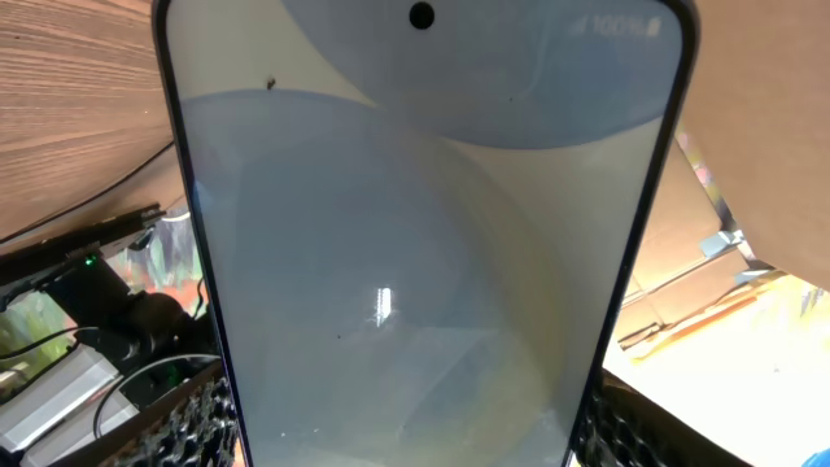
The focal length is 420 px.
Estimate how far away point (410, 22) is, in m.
0.06
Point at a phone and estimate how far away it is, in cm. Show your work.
Pixel: (422, 140)
Opposite edges: (196, 233), (641, 233)
Size in the image = 641 - 196 = 445 px
True size ≈ 7.5 cm
Depth = focal length * true size / size in the image = 420 * 7.5 / 445 = 7.1 cm
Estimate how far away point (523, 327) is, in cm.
7.7
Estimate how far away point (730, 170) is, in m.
0.75
